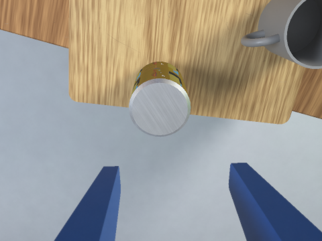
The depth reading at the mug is 410 mm.
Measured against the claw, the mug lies right.
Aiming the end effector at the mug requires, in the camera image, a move up.
